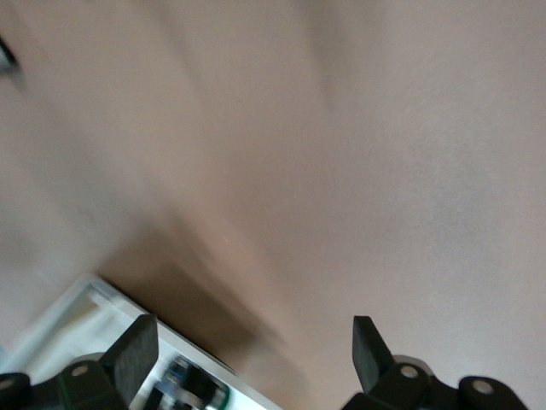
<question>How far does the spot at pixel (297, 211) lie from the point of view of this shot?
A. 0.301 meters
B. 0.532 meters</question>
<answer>A</answer>
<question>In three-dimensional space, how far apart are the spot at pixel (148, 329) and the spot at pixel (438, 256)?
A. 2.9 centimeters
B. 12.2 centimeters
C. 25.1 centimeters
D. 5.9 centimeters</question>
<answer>C</answer>
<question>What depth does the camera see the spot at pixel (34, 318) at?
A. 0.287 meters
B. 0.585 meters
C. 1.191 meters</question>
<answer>B</answer>
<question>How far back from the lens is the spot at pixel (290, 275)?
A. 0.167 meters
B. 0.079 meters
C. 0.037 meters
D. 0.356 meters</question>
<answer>D</answer>
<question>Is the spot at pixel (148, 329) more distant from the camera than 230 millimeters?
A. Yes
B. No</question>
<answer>B</answer>
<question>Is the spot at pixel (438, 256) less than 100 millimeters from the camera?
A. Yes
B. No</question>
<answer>B</answer>
